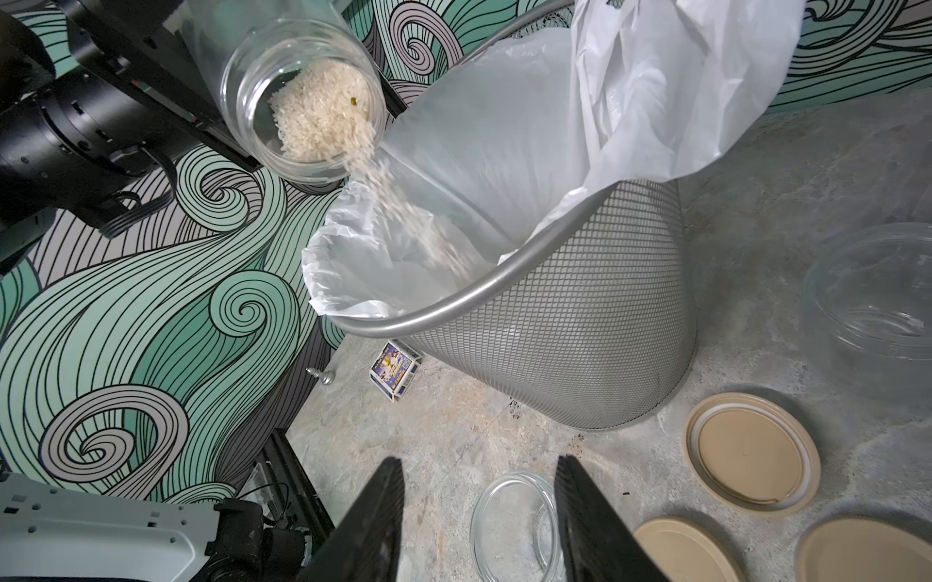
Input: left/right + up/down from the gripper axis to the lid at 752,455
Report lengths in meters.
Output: 0.221 meters to the right; 0.141 meters down
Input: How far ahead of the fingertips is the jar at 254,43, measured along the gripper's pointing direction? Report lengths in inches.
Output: 5.2 inches
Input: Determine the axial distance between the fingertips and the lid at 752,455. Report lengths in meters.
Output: 0.117 meters
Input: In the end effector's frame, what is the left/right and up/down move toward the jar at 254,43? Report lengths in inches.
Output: 4.4 inches to the left; 4.6 inches up
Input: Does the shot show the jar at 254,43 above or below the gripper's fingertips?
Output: above
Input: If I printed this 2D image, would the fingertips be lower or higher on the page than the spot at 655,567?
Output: higher
